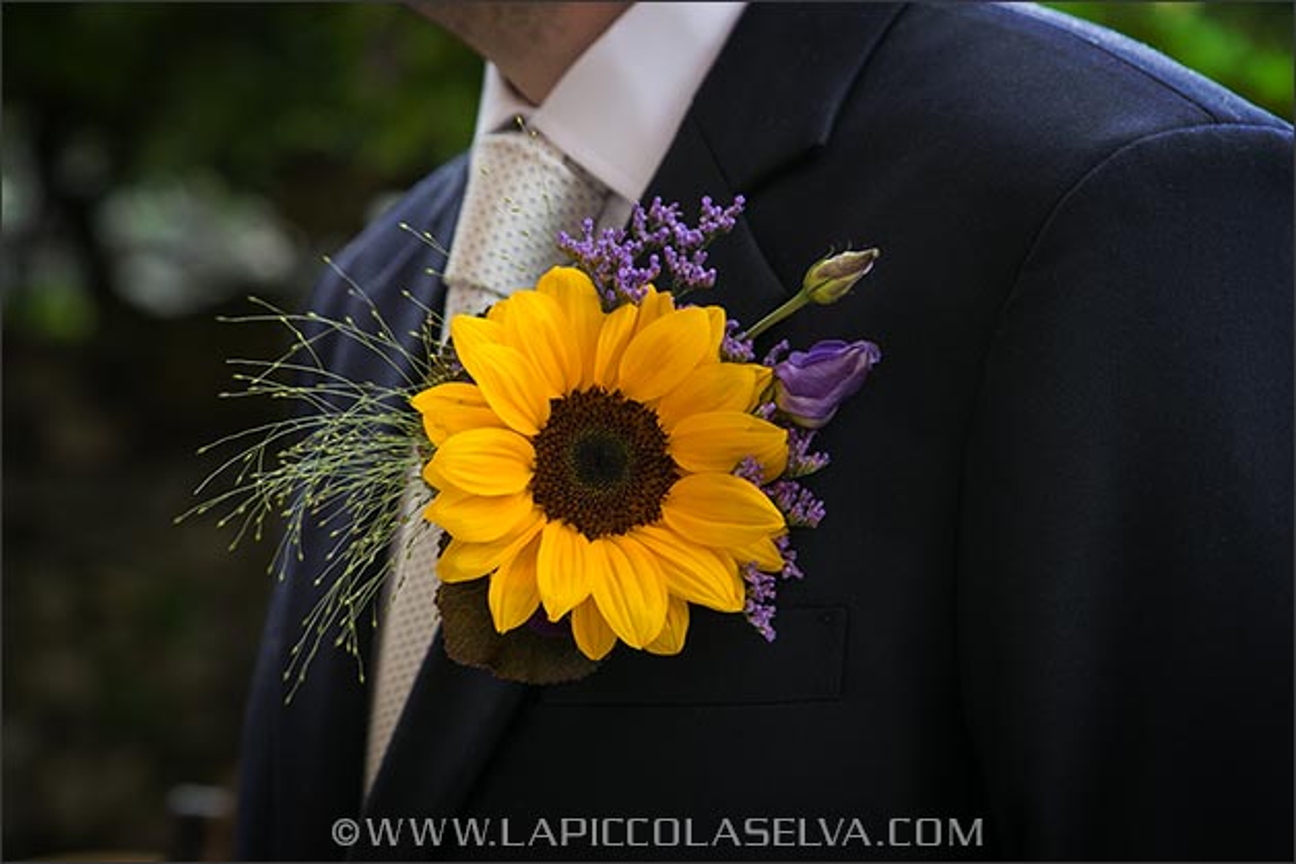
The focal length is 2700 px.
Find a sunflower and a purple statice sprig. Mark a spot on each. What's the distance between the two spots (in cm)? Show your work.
Sunflower: pixel (599, 462), depth: about 73.6 cm
Purple statice sprig: pixel (795, 518), depth: about 75.7 cm
Offset in the image plane: about 5.7 cm
Depth offset = 75.7 - 73.6 = 2.1 cm
Distance = sqrt(offset in the image plane^2 + depth offset^2) = sqrt(5.7^2 + 2.1^2) = 6.1 cm
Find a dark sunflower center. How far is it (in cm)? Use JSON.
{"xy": [601, 462], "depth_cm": 73.7}
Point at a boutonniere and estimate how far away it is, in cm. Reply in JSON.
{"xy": [562, 452], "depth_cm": 73.4}
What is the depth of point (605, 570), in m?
0.728
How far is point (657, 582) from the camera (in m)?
0.729
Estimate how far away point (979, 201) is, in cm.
82.8
